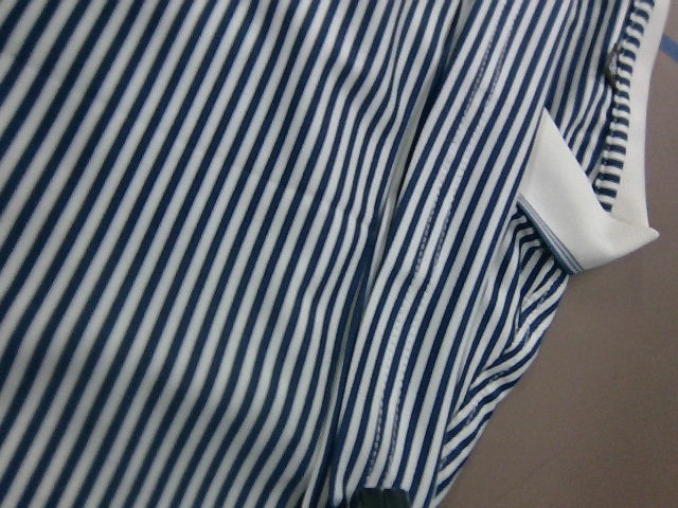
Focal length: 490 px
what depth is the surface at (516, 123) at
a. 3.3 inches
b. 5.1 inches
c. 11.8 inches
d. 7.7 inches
d
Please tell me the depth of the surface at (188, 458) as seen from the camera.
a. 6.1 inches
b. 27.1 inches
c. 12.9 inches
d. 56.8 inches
a
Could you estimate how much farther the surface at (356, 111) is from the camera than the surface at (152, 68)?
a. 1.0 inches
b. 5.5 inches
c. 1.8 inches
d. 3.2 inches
a
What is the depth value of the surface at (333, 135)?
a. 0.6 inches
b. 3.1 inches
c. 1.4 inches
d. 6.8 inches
d
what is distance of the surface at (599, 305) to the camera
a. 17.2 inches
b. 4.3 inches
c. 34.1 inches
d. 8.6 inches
d
